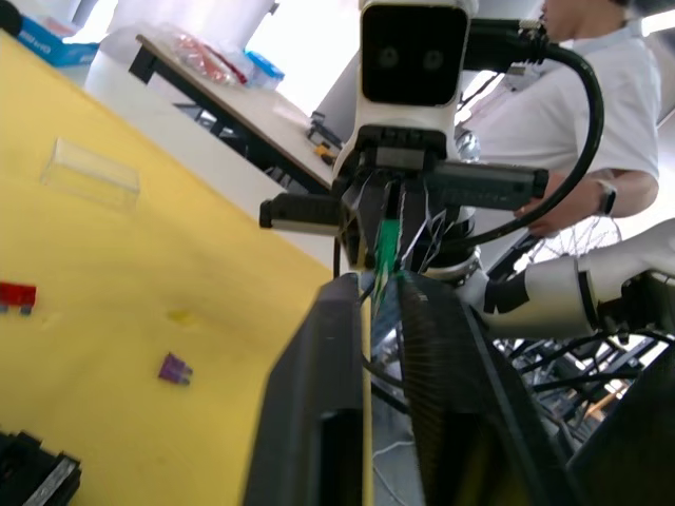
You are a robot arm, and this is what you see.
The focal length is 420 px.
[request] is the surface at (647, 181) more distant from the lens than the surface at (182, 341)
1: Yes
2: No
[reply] 1
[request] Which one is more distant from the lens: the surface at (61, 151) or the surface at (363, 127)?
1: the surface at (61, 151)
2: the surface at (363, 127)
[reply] 1
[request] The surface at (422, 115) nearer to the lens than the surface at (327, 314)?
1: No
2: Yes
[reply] 1
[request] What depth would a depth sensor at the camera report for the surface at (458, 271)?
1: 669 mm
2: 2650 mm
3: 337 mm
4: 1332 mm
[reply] 3
